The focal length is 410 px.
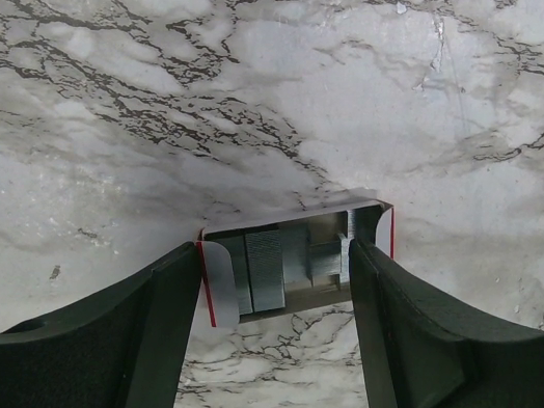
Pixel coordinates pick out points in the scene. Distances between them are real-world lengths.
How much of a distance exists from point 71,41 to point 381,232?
123 mm

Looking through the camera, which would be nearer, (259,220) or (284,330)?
(259,220)

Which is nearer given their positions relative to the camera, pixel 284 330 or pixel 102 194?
pixel 102 194

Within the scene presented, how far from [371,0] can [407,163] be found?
0.194 ft

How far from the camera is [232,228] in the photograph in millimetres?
151

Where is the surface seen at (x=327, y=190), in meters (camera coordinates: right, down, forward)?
(0.021, -0.005, 0.152)

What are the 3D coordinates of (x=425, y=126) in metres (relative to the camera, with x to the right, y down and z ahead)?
(0.057, -0.029, 0.148)

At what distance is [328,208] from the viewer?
0.155m

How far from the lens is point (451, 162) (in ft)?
0.509

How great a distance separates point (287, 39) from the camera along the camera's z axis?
130 millimetres

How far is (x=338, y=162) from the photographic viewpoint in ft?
0.487

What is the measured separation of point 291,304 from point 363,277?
0.056 meters

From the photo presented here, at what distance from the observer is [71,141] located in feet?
0.435

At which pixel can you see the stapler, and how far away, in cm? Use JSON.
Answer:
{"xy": [295, 261], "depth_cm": 15.9}

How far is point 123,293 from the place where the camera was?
0.314 ft

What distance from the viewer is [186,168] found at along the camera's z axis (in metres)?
0.141
